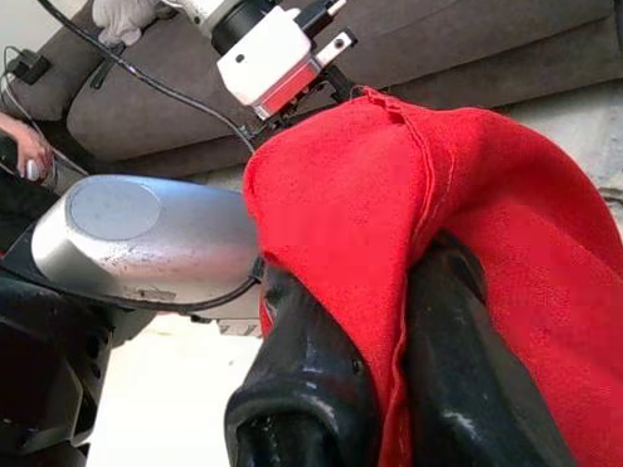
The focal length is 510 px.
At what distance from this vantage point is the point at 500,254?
0.107m

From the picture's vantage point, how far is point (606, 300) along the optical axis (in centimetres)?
11.0

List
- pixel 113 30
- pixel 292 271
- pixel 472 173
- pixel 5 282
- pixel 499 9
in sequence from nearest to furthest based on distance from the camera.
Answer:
pixel 292 271 → pixel 472 173 → pixel 5 282 → pixel 499 9 → pixel 113 30

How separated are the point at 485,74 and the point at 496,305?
912mm

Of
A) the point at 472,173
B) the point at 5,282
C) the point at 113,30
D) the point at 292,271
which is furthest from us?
the point at 113,30

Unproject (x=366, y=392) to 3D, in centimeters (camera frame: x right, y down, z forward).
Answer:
(0.6, 1.7, 5.6)

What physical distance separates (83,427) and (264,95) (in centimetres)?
20.4

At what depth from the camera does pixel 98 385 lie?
284 millimetres

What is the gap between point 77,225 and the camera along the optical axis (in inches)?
11.16

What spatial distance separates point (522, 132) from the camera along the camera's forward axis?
0.111 meters

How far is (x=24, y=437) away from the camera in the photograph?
216 millimetres

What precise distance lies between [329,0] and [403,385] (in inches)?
10.37

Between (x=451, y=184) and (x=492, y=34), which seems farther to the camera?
(x=492, y=34)

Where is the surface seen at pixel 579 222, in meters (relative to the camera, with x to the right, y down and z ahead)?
(0.067, -0.003, 0.126)

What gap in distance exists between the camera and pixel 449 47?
86.1 cm

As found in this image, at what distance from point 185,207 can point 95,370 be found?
10.8 cm

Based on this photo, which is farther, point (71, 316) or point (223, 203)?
point (223, 203)

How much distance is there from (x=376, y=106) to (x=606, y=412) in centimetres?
6.9

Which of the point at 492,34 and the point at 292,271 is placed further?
the point at 492,34

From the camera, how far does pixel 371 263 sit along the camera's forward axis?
0.064 metres

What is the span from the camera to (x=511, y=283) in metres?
0.106

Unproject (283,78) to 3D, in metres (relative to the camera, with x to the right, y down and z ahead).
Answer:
(-0.016, -0.087, 0.282)

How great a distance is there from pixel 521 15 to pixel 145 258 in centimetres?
74.2
